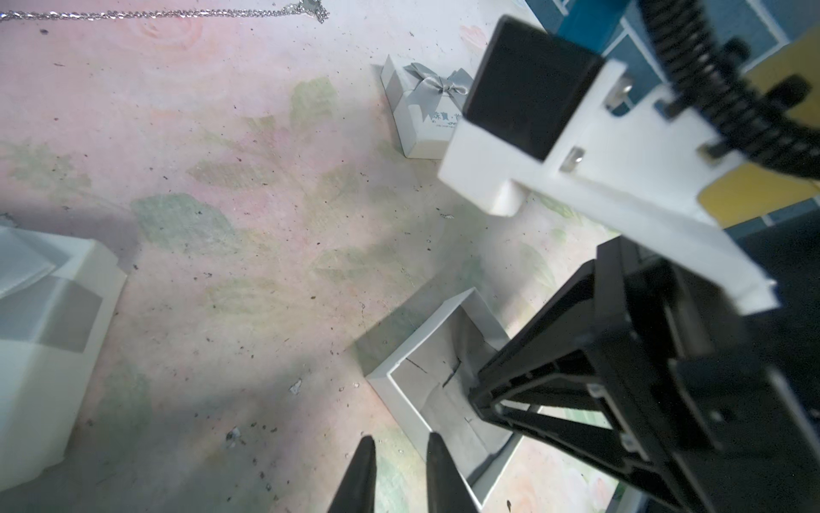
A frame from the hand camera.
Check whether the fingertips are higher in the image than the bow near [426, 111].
No.
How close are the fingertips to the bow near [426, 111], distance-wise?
7.8 in.
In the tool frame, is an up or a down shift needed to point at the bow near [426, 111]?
Up.
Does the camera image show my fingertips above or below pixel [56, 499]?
Above.
